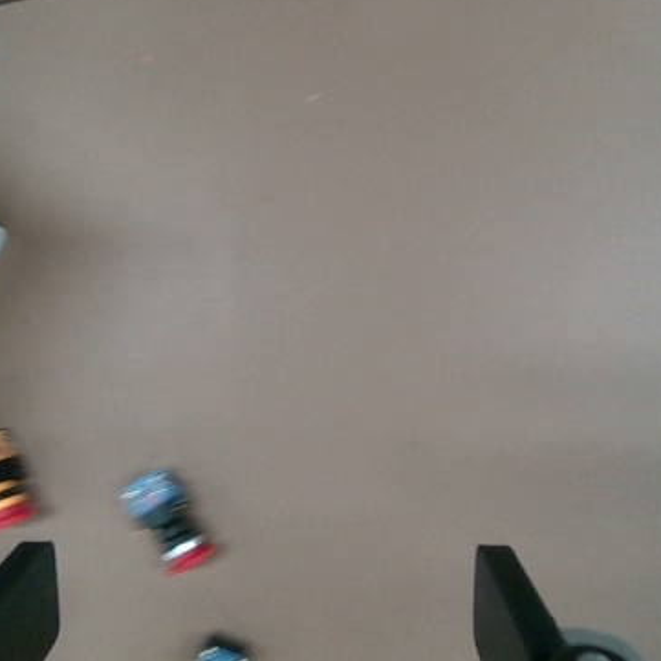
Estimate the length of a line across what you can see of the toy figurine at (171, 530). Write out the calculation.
True span ≈ 8.1 cm
Endpoints: (144, 474), (190, 568)
Span in pixels = sqrt((190 - 144)^2 + (568 - 474)^2) = 105 px
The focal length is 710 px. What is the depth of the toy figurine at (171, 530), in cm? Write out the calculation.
Distance from the camera = focal length * true span / span in pixels = 710 * 8.1 / 105 = 54.8 cm
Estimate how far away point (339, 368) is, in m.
0.559
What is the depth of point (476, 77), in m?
0.557
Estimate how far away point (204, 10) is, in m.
0.568
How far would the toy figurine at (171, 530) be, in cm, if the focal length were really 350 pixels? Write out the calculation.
Distance from the camera = focal length * true span / span in pixels = 350 * 8.1 / 105 = 27.0 cm
